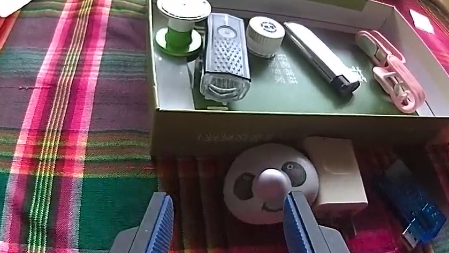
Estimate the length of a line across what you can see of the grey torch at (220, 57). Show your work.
Actual size ≈ 2.6 cm
Endpoints: (204, 56), (248, 61)
Apparent size = √((248 − 204)² + (61 − 56)²) = 44 px
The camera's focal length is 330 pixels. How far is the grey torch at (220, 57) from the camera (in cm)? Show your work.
Distance from the camera = focal length × actual size / apparent size = 330 × 2.6 / 44 = 19.5 cm
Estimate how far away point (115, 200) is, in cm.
14.5
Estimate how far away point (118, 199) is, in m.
0.15
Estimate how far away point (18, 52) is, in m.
0.19
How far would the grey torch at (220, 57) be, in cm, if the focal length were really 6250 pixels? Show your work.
Distance from the camera = focal length × actual size / apparent size = 6250 × 2.6 / 44 = 369.3 cm
